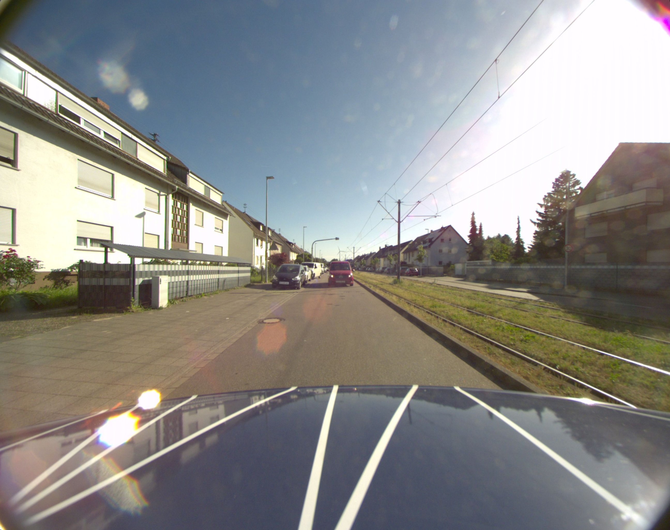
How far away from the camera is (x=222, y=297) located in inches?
432

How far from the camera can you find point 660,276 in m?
13.6

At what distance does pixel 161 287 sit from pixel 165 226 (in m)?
11.3

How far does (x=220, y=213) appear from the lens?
23.7 m

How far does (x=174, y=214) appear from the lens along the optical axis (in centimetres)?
1692

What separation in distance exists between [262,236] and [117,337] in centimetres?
3223

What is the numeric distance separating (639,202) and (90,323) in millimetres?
31358

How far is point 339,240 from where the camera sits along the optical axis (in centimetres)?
3499

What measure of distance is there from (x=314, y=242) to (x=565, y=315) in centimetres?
2937

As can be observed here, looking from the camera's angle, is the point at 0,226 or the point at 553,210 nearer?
the point at 0,226

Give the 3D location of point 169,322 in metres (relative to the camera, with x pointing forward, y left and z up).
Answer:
(6.40, 4.55, -1.49)

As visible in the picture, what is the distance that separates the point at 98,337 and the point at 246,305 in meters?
4.88

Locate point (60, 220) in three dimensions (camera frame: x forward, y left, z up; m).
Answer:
(9.93, 11.65, 1.98)

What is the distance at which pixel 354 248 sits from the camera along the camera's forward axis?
65.6 m

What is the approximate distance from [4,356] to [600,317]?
48.1 feet

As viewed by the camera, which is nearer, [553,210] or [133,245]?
[133,245]

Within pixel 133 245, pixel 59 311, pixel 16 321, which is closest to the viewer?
pixel 16 321

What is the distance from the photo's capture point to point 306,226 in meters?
43.1

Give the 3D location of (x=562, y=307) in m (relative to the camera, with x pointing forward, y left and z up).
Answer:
(10.42, -10.00, -1.75)

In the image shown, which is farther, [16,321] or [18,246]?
[18,246]

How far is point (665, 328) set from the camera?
20.7 ft

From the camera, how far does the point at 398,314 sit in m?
7.88

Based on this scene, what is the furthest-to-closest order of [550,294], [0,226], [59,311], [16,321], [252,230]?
[252,230], [550,294], [0,226], [59,311], [16,321]
